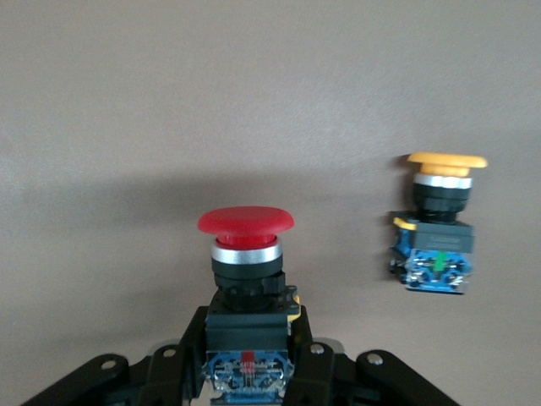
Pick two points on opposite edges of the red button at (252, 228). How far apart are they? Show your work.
Real size ≈ 3.7 cm
Endpoints: (199, 228), (288, 228)
Size in the image = 288 − 199 = 89 px
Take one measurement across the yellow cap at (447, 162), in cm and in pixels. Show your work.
Real size ≈ 1.1 cm
Endpoints: (446, 175), (448, 154)
Size in the image = √((448 − 446)² + (175 − 154)²) = 21 px
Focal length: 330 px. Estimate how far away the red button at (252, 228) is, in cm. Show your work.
Distance from the camera = focal length × real size ÷ size in the image = 330 × 3.7 ÷ 89 = 13.7 cm
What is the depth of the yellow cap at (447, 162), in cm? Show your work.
Distance from the camera = focal length × real size ÷ size in the image = 330 × 1.1 ÷ 21 = 17.3 cm
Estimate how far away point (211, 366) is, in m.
0.130
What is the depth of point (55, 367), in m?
0.212
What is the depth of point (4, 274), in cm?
20.4
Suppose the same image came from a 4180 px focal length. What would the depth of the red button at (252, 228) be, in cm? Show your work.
Distance from the camera = focal length × real size ÷ size in the image = 4180 × 3.7 ÷ 89 = 173.8 cm
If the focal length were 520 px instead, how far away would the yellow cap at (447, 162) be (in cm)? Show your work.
Distance from the camera = focal length × real size ÷ size in the image = 520 × 1.1 ÷ 21 = 27.2 cm
